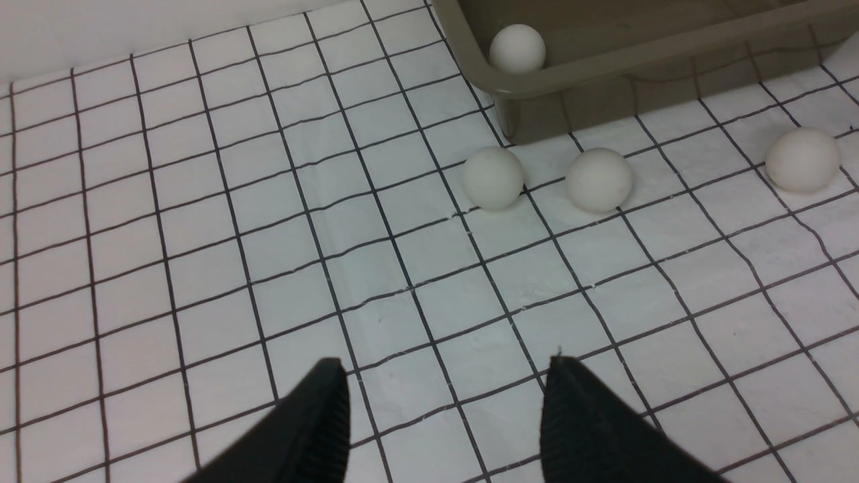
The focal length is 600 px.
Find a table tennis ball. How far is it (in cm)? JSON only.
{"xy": [803, 155], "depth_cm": 37.5}
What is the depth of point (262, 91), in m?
0.47
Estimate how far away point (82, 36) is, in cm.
48.0
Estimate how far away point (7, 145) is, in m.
0.46
